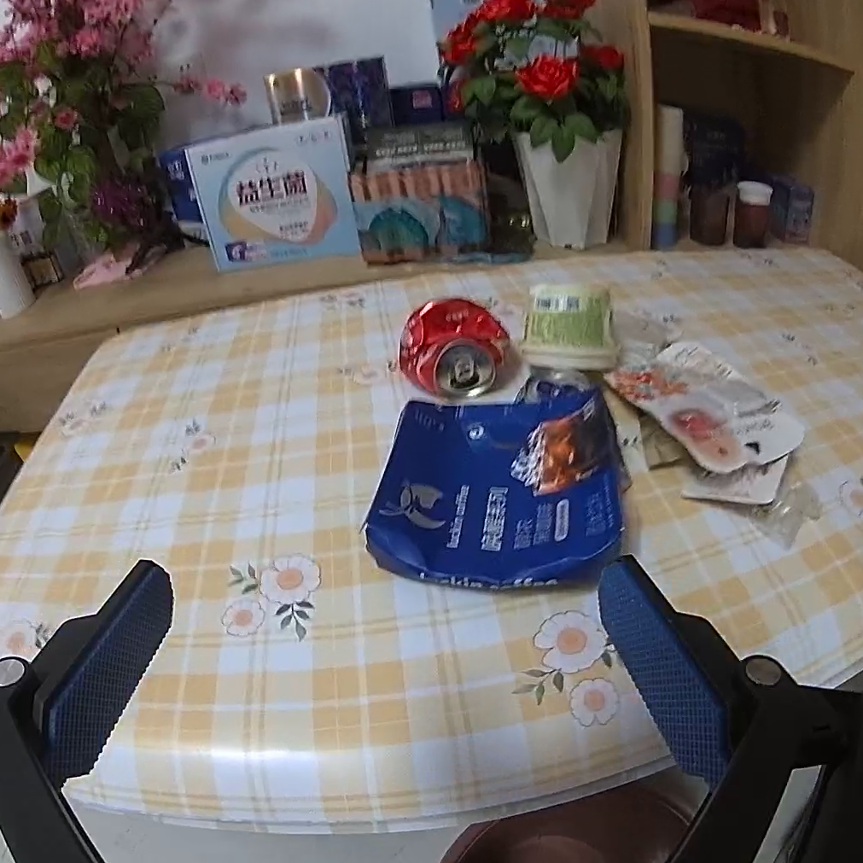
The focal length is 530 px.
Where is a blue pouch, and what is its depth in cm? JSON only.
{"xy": [491, 496], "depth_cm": 31.5}
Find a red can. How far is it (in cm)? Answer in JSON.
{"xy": [452, 349], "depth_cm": 41.5}
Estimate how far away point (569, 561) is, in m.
0.25
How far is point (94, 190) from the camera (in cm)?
94.2
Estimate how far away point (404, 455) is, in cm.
33.2
